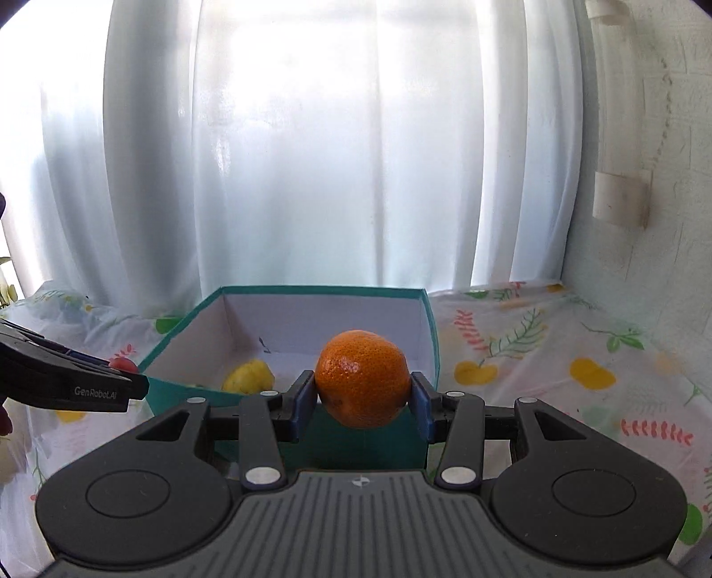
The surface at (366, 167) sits 500 mm from the camera.
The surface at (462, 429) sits 74 mm from the camera.
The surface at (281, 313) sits 455 mm from the camera.
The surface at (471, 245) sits 587 mm from the camera.
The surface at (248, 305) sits 455 mm from the camera.
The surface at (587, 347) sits 443 mm from the camera.
